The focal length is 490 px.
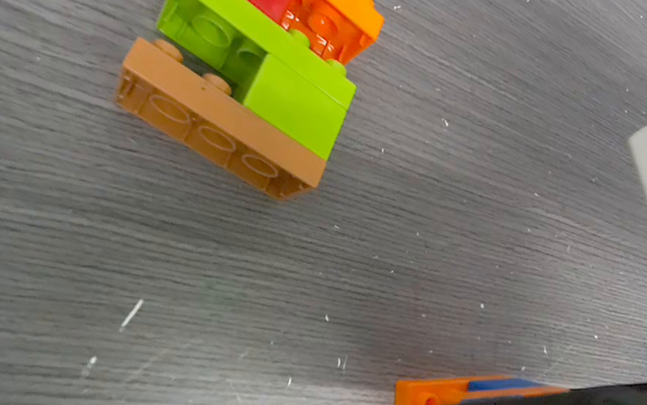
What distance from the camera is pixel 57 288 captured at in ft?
0.485

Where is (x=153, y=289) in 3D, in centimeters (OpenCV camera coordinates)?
(-5.5, 2.7, 16.0)

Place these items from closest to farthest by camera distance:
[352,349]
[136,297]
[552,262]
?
[136,297], [352,349], [552,262]

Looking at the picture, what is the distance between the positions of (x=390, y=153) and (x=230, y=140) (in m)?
0.080

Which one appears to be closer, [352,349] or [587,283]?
[352,349]

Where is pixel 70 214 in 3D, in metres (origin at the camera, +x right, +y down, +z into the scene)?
(-0.076, 0.004, 0.152)

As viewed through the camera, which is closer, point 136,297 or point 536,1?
point 136,297

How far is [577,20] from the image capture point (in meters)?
0.297

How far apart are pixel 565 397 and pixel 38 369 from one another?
0.463 feet

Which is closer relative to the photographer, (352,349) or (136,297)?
(136,297)

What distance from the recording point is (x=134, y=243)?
0.160m

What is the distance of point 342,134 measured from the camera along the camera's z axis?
20.3 centimetres

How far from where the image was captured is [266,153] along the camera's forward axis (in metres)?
0.153

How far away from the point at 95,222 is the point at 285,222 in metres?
0.064

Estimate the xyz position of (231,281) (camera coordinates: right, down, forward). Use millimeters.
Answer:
(-32, 26, 173)

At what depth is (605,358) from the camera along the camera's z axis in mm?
268

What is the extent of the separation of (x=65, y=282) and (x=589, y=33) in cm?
31.2

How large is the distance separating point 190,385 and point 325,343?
0.170 feet

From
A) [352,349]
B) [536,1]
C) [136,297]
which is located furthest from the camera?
[536,1]

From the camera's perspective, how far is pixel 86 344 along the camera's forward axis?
14.9cm

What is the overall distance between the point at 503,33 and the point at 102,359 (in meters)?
0.236

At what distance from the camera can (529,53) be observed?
270mm

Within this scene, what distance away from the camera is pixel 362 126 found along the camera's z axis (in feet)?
0.684
